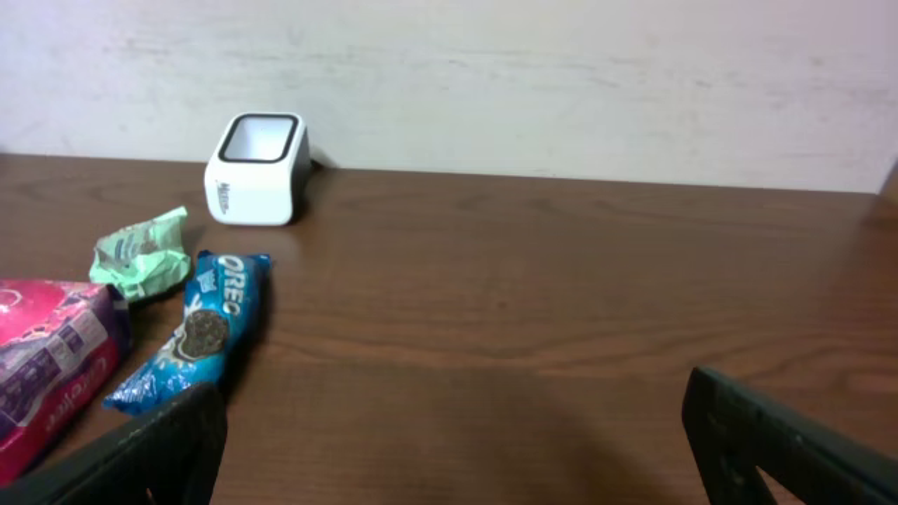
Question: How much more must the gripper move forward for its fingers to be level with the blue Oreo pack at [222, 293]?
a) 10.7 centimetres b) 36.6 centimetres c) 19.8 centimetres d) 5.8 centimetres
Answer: c

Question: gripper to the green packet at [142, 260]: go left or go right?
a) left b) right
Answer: a

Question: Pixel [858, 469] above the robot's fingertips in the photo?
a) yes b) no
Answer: b

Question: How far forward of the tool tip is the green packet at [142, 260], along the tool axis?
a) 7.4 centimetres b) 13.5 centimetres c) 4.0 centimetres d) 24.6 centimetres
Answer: d

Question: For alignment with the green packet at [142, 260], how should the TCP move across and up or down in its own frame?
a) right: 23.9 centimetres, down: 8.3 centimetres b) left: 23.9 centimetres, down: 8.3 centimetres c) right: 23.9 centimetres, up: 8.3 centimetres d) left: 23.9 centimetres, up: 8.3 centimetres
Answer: b

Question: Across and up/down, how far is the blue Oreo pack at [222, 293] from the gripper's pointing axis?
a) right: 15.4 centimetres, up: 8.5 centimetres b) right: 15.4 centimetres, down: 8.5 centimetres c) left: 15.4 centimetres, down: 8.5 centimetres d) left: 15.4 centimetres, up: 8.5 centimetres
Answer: c

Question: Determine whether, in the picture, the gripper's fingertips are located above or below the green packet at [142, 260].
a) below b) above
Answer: a

